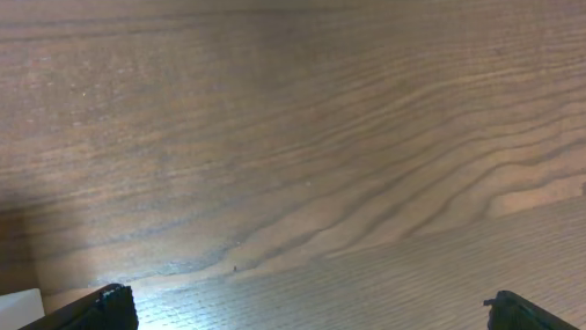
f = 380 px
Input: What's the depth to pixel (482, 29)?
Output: Its depth is about 321mm.
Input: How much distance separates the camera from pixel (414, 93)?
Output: Close to 309mm.
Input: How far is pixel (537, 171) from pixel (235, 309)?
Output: ~286mm
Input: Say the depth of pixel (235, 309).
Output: I'd estimate 282mm.
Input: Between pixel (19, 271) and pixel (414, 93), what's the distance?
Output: That's roughly 322mm.
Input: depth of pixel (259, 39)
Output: 291mm, roughly.
